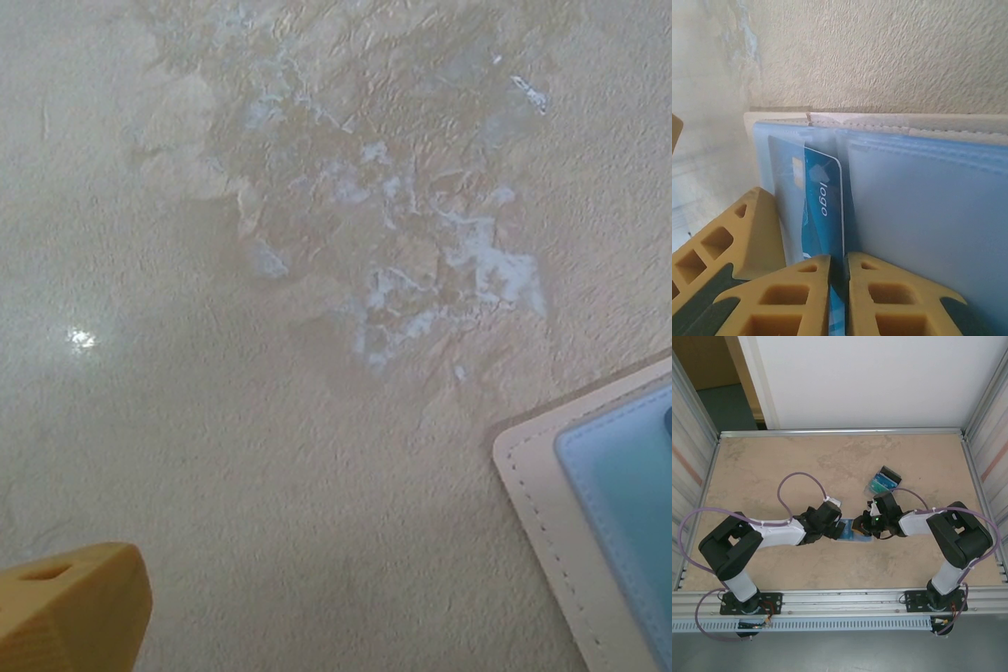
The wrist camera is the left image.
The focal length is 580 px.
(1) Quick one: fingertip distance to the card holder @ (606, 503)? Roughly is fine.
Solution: 4 centimetres
